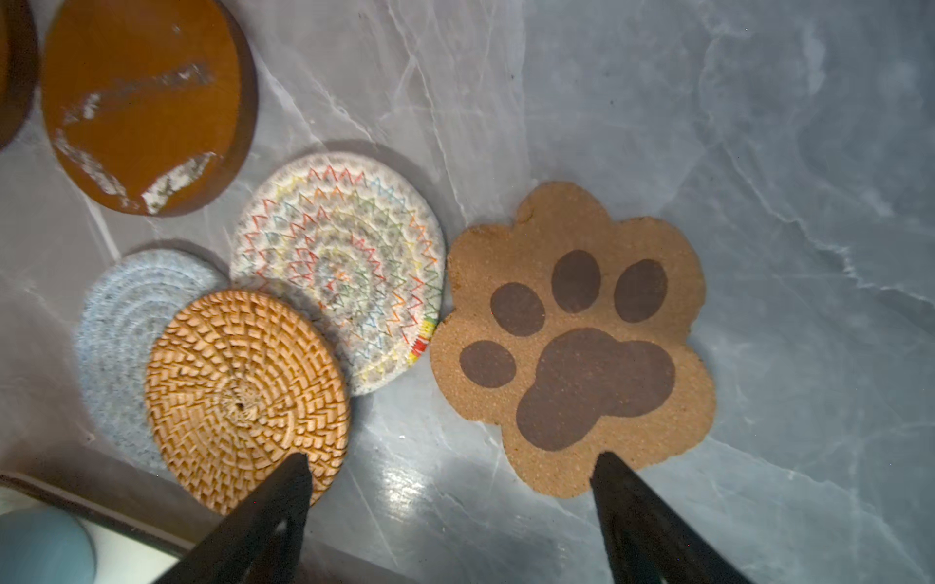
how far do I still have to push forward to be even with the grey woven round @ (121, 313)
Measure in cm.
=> 8.8
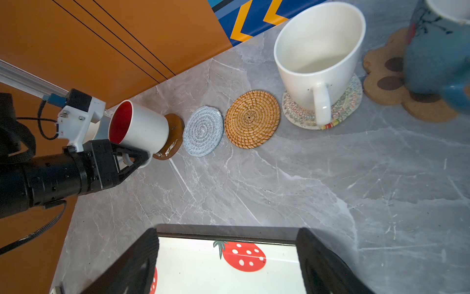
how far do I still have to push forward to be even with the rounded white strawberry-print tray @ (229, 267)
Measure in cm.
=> 7.6
